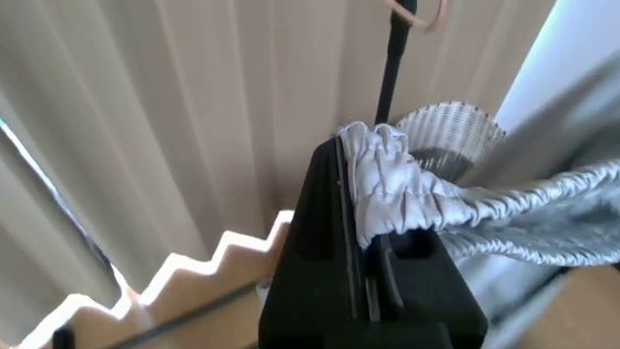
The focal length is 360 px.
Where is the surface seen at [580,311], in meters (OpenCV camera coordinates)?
(0.797, 0.406, 1.044)

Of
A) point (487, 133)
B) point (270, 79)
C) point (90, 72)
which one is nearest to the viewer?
point (90, 72)

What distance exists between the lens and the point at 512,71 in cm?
121.1

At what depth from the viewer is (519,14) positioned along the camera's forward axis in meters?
1.020

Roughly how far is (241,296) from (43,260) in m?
0.473

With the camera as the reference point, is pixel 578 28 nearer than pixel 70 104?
No

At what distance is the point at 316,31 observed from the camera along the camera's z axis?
28.58 inches

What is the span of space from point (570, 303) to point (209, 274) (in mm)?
1081

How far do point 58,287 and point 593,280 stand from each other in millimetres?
1530

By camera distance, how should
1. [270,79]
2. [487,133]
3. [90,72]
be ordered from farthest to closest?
[487,133], [270,79], [90,72]

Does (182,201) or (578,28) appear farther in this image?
(578,28)

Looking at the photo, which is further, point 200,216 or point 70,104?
point 200,216

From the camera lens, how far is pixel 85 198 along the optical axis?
2.426 ft

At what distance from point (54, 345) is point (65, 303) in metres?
0.099

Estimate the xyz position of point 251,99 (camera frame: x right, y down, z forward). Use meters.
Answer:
(-0.122, -0.157, 0.749)

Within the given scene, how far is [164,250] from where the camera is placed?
3.299 feet

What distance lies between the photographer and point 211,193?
0.929 m

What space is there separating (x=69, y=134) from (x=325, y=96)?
51.6 cm

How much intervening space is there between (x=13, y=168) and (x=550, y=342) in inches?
51.65

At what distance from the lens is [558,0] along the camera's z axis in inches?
40.95

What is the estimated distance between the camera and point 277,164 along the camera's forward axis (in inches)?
38.09

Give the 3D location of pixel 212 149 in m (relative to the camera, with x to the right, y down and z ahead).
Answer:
(-0.220, -0.059, 0.823)

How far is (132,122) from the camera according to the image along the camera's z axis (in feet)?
2.209
